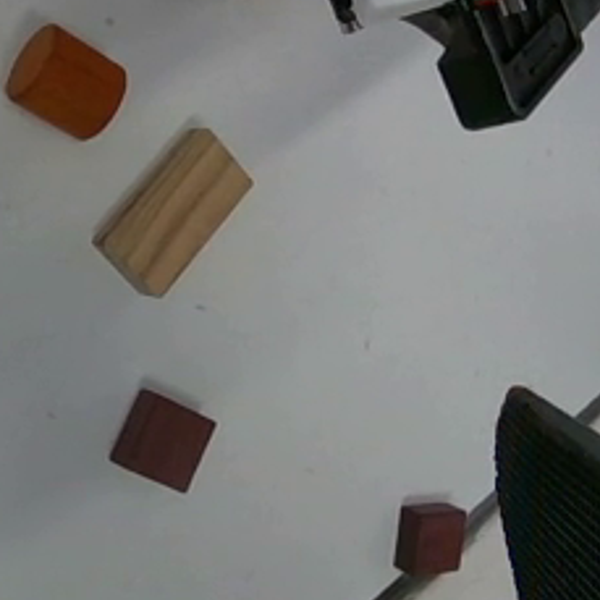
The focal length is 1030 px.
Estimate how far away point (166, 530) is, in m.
0.40
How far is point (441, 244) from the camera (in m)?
0.47
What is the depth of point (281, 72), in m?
0.41
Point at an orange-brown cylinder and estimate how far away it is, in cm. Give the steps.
Location: (66, 79)
Edge pixels: (16, 52), (116, 114)
Size in the image = √((116 − 16)² + (114 − 52)²) = 118 px
Actual size ≈ 3.9 cm
Distance = focal length × actual size / size in the image = 1030 × 3.9 / 118 = 34.0 cm
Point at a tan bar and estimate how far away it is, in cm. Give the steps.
Location: (174, 210)
Edge pixels: (120, 273), (227, 151)
Size in the image = √((227 − 120)² + (273 − 151)²) = 162 px
Actual size ≈ 6.2 cm
Distance = focal length × actual size / size in the image = 1030 × 6.2 / 162 = 39.4 cm
